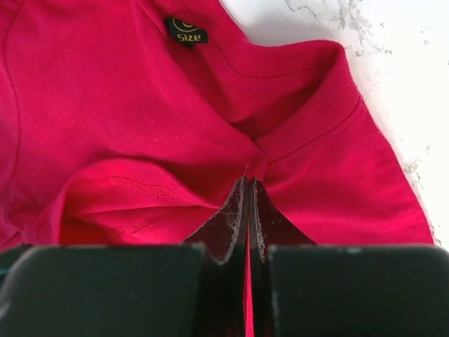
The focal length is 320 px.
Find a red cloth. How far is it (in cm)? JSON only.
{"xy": [129, 130], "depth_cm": 16.9}
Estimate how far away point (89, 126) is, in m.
0.179
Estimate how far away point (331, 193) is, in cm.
15.5
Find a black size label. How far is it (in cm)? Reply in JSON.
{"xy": [185, 32], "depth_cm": 13.7}
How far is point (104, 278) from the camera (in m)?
0.032
